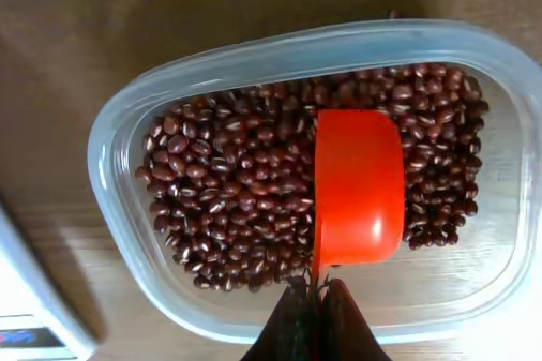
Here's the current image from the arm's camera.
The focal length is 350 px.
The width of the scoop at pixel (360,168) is 3 cm.
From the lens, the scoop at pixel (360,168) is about 12 cm away.
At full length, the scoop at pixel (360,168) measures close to 6 cm.
